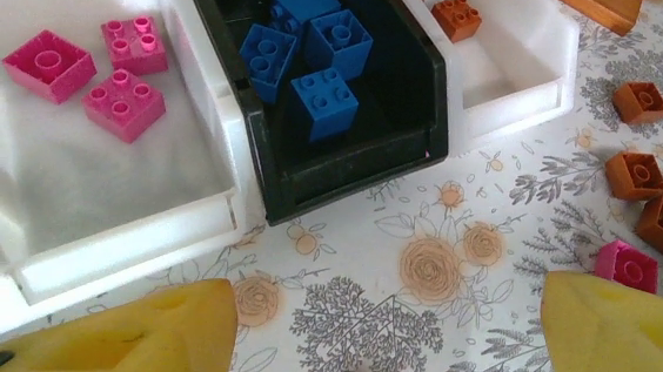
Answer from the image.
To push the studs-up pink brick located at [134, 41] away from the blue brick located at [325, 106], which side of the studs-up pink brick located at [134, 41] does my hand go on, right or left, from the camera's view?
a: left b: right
b: right

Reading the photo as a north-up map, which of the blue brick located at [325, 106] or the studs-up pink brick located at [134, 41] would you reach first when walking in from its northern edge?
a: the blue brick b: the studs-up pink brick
b: the studs-up pink brick

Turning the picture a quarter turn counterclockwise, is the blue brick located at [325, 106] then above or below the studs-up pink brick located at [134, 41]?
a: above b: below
a: above

